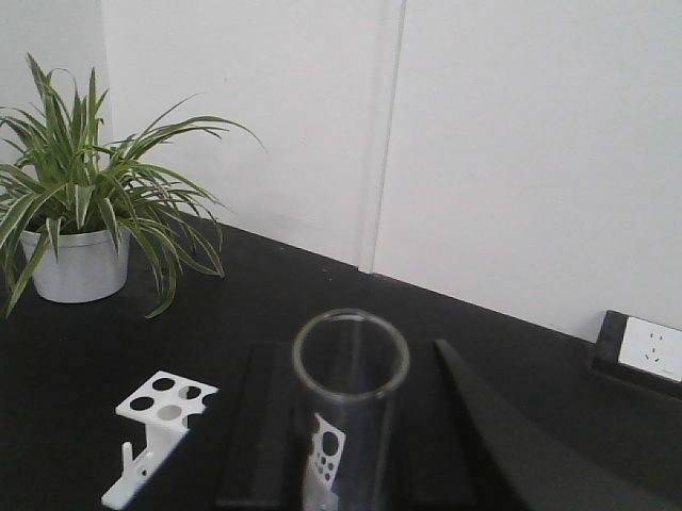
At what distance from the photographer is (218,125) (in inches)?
44.19

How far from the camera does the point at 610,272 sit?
84.5cm

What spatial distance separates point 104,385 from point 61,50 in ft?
2.65

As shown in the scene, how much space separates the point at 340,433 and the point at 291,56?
3.249 ft

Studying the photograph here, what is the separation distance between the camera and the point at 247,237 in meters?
1.15

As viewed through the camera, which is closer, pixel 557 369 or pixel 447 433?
pixel 447 433

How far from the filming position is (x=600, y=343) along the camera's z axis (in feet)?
2.70

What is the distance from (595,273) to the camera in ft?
2.81

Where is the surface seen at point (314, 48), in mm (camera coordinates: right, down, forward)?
(-46, -349, 970)

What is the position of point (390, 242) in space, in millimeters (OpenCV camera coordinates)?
(98, 7, 1019)

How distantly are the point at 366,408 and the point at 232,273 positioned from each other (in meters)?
0.93

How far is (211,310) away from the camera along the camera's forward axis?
866 millimetres

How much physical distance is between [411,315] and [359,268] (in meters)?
0.19

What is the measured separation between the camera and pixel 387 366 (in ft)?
0.33

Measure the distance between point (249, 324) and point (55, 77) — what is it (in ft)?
2.43

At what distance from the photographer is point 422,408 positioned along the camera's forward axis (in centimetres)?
9.3

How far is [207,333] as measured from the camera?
80.6 cm

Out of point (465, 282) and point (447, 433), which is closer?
point (447, 433)

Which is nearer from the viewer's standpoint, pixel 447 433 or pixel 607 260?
pixel 447 433

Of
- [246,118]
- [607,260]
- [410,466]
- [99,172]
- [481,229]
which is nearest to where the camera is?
[410,466]

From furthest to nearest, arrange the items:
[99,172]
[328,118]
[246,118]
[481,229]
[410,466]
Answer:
[246,118] > [328,118] > [481,229] > [99,172] > [410,466]

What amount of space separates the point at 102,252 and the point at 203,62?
0.48 meters

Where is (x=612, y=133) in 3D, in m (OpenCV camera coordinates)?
(0.402, -0.155, 0.786)
